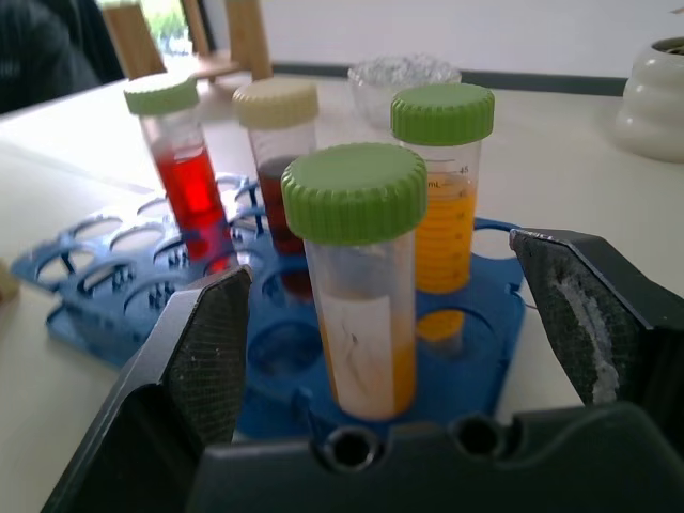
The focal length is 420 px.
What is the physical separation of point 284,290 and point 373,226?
0.342 ft

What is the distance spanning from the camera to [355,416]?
0.13m

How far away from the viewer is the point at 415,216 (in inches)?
3.75

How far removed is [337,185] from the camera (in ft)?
0.30

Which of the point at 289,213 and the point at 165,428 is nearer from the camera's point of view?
the point at 165,428

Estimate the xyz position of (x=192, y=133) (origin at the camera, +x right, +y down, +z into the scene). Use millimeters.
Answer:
(-72, -61, 208)

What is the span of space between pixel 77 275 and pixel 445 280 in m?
0.17

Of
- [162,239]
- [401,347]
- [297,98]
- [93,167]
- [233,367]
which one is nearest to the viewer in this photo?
[233,367]

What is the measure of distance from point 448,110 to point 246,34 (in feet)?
1.79

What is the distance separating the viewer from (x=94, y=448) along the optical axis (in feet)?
0.18

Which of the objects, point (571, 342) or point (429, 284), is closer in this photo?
point (571, 342)

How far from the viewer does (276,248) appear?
208 millimetres

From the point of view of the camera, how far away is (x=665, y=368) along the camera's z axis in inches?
2.35

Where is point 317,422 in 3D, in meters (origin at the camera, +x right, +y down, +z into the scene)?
(-0.006, 0.054, 0.136)

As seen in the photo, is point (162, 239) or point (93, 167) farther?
point (93, 167)

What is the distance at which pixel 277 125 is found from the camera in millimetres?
167

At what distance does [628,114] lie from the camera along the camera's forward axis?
0.36 metres

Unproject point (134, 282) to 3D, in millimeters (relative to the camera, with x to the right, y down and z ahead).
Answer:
(-96, 12, 196)

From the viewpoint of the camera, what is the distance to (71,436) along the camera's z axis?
17.7 cm

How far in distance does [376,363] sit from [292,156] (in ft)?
0.32

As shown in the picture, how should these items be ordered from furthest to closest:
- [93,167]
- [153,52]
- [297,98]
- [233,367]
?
1. [153,52]
2. [93,167]
3. [297,98]
4. [233,367]

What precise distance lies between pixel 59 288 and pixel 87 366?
42 mm

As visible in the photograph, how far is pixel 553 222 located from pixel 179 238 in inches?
9.73
